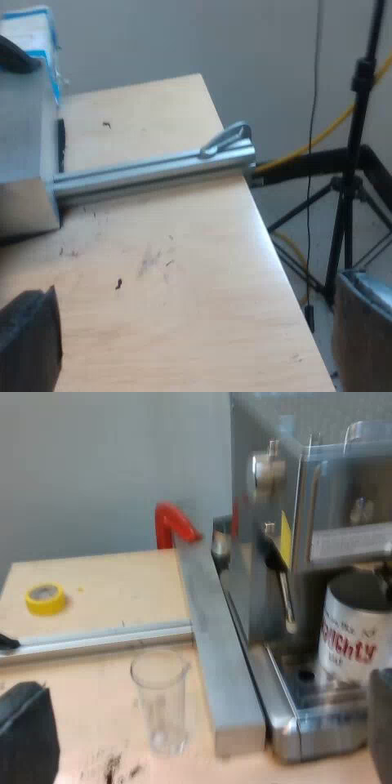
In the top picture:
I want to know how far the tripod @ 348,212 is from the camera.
I'd estimate 108.8 centimeters.
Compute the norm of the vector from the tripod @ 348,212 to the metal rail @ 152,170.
~63.1 centimeters
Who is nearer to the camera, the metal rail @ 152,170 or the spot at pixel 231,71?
The metal rail @ 152,170 is in front.
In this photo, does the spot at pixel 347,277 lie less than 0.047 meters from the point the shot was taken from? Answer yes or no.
no
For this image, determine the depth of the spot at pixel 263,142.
144.8 centimeters, roughly.
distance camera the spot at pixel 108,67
It's about 118.2 centimeters away.
